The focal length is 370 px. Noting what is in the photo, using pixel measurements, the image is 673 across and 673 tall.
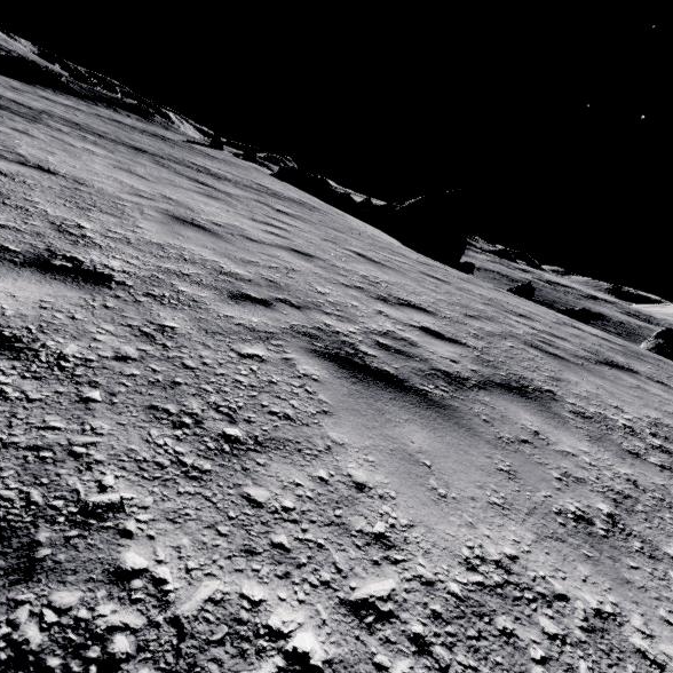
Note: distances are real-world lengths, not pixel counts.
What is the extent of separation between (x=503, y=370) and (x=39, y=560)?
4.06m

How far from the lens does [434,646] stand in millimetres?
1131

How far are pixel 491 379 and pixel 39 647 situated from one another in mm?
3611

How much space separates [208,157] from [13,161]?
22.7 meters

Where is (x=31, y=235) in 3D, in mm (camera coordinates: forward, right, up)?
(2992, -2496, 827)

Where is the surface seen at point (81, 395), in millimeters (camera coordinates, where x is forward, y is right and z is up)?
(1581, -1109, -258)

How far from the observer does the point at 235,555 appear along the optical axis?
3.85 ft

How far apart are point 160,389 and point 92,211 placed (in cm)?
359

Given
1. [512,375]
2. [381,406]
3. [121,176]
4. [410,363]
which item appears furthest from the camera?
[121,176]

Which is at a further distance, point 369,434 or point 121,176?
point 121,176

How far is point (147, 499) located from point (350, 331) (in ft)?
8.26

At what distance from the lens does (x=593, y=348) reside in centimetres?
739

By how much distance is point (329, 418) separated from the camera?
207 centimetres

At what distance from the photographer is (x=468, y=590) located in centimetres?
136

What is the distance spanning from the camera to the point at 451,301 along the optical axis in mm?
6862

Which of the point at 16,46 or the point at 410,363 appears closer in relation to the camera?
the point at 410,363

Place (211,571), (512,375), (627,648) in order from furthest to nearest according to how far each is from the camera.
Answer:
(512,375) > (627,648) > (211,571)

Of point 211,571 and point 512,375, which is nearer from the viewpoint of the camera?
point 211,571

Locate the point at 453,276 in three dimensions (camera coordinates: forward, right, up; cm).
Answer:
(1112, 354, 180)

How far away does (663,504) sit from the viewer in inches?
98.3

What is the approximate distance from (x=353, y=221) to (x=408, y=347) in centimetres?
2068

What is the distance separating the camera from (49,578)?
0.95 meters

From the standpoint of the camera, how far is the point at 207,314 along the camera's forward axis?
278cm
